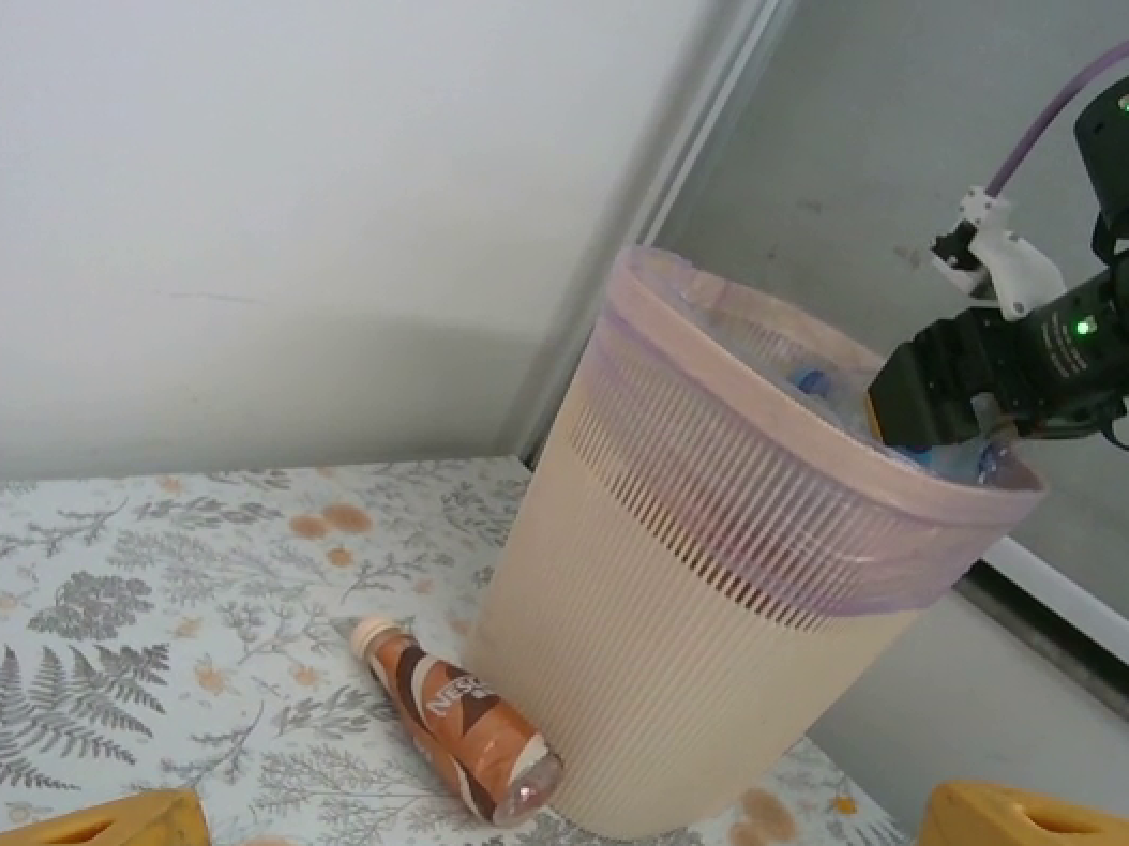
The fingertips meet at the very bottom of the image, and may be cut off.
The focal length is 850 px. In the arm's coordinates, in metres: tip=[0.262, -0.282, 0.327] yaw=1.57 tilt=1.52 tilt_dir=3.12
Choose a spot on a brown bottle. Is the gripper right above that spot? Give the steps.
Brown bottle: pixel (491, 754)
Spot straight below the gripper: below the picture
Offset right in the picture ≈ 0.073 m
Offset up in the picture ≈ 0.287 m
Picture right, in the arm's axes = (cos(yaw), sin(yaw)) = (cos(1.57), sin(1.57)) = (0.001, 1.000)
Picture up, in the arm's axes = (-sin(yaw), cos(yaw)) = (-1.000, 0.001)
Move = offset right × picture right + offset up × picture up = 0.073 × (0.001, 1.000) + 0.287 × (-1.000, 0.001) = (-0.287, 0.073) m
New position = tip + move = (0.262, -0.282) + (-0.287, 0.073) = (-0.025, -0.209) m
Length of the move = √((-0.287)² + 0.073²) = 0.296 m
Lined up (within 0.02 m)? 0.296 ≥ 0.02, so no
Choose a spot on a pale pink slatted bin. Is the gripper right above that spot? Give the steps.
Pale pink slatted bin: pixel (714, 557)
Spot straight below the gripper: below the picture
Offset right in the picture ≈ 0.130 m
Offset up in the picture ≈ 0.298 m
Picture right, in the arm's axes = (cos(yaw), sin(yaw)) = (cos(1.57), sin(1.57)) = (0.001, 1.000)
Picture up, in the arm's axes = (-sin(yaw), cos(yaw)) = (-1.000, 0.001)
Move = offset right × picture right + offset up × picture up = 0.130 × (0.001, 1.000) + 0.298 × (-1.000, 0.001) = (-0.298, 0.130) m
New position = tip + move = (0.262, -0.282) + (-0.298, 0.130) = (-0.036, -0.152) m
Length of the move = √((-0.298)² + 0.130²) = 0.325 m
Lined up (within 0.02 m)? 0.325 ≥ 0.02, so no
